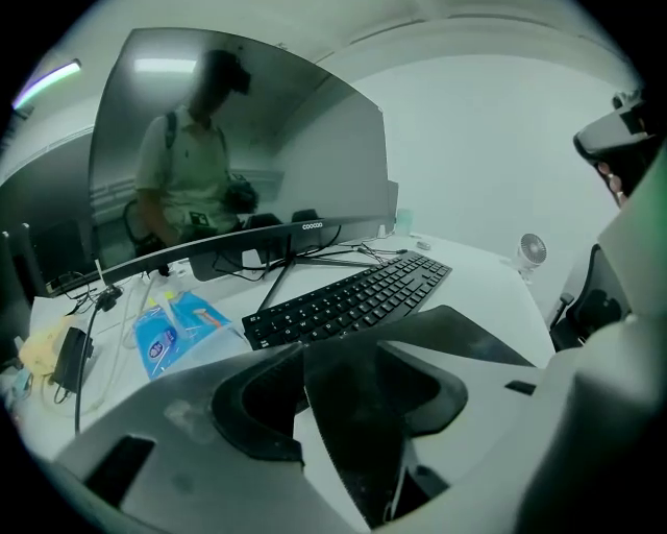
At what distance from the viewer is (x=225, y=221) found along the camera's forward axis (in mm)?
170

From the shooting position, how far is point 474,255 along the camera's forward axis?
52.4 cm

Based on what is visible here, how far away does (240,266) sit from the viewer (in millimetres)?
295

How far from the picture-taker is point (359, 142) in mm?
313

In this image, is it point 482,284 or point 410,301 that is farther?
point 482,284

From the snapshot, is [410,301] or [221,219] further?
[410,301]

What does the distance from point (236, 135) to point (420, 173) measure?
90.4 centimetres

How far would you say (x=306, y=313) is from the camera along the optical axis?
0.626 feet

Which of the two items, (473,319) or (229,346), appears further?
(473,319)

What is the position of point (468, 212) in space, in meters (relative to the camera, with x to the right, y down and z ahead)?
(0.654, -0.267, 0.624)

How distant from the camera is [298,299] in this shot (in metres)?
0.212

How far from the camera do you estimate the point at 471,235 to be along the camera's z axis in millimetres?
640

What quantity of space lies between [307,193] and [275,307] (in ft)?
0.617

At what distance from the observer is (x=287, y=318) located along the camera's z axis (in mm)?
180

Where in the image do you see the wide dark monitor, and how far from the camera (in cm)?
(241, 156), 16.2 cm

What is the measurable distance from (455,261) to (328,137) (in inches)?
19.90

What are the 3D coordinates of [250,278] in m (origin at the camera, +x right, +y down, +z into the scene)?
(-0.178, 0.027, 0.304)

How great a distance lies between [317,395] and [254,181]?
0.256 meters
